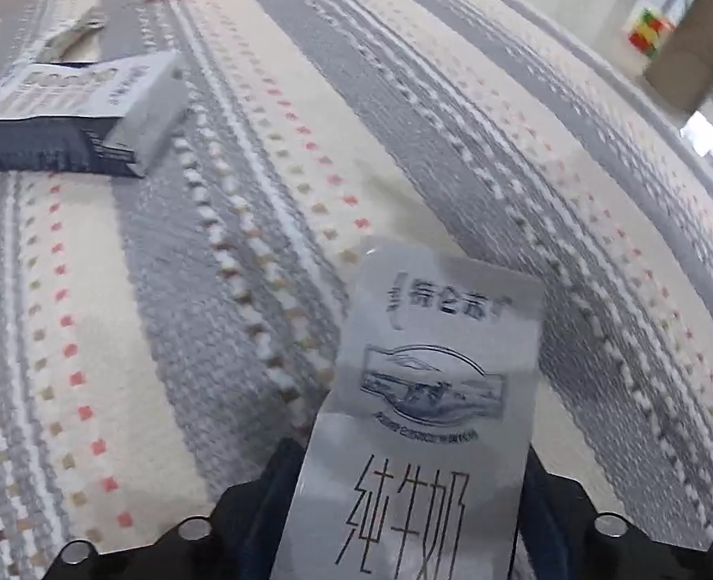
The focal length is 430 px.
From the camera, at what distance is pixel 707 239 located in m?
0.206

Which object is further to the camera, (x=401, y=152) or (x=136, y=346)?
(x=401, y=152)

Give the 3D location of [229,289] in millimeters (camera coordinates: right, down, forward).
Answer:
(-43, -1, 142)

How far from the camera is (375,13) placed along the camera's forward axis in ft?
0.873

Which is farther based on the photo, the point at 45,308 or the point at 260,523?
the point at 45,308

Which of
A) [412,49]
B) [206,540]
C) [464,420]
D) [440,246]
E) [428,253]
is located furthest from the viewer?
[412,49]

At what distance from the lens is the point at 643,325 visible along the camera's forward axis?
0.525ft

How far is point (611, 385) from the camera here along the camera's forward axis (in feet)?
0.469

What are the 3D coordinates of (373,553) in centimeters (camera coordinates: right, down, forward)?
(0.3, 5.7, 8.1)

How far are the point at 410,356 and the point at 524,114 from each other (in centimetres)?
18.6

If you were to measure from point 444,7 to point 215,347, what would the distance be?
0.322m

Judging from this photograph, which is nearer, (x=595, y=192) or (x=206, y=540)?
(x=206, y=540)

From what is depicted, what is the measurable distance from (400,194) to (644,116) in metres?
0.256

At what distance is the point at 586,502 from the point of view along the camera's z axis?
75 mm

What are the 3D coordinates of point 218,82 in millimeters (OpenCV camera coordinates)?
(-75, -111, 201)

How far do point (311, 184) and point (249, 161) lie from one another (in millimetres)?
30

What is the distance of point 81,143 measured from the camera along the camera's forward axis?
15.6cm

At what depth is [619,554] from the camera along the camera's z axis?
56 mm

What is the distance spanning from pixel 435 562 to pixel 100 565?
71mm

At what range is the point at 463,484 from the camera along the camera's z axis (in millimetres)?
91

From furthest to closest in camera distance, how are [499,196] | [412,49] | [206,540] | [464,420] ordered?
[412,49], [499,196], [464,420], [206,540]

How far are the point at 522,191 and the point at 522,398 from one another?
11.9 centimetres

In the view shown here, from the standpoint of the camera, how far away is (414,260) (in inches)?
4.86
